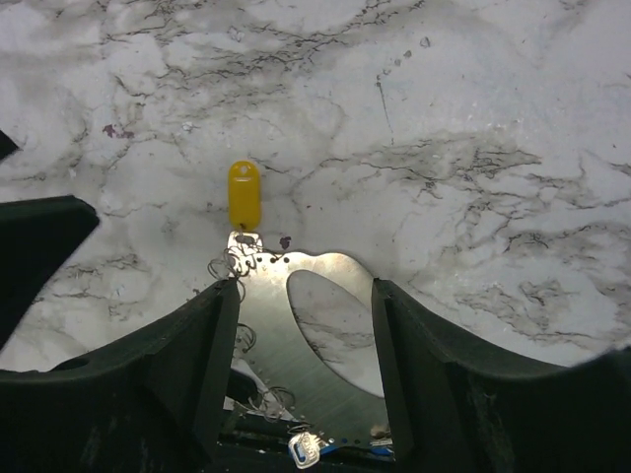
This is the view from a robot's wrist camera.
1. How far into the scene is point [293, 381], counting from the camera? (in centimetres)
29.0
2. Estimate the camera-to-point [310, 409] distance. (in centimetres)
29.2
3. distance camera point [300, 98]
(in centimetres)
25.2
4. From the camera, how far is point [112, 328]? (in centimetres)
30.8
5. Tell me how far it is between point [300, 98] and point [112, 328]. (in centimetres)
23.2
